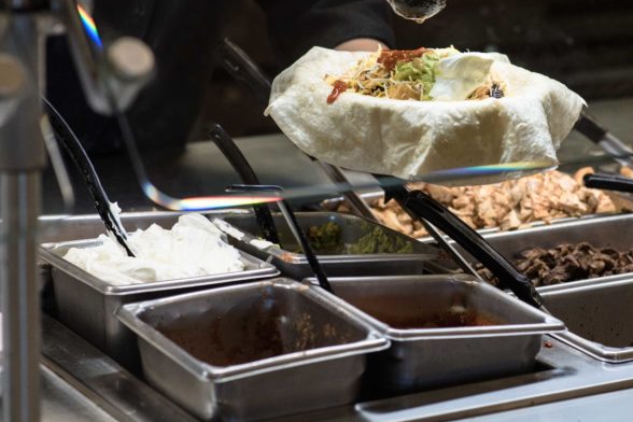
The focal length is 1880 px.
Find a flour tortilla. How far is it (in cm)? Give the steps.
Location: (423, 121)
Edge pixels: (266, 112), (570, 129)
Span in pixels = sqrt((570 - 266)^2 + (129 - 112)^2) = 304 px
True span: about 24.0 cm
Distance from the camera = focal length * true span / span in pixels = 1880 * 24.0 / 304 = 148.4 cm
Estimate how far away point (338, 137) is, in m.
1.501
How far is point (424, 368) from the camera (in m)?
1.471
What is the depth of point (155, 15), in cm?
205.5
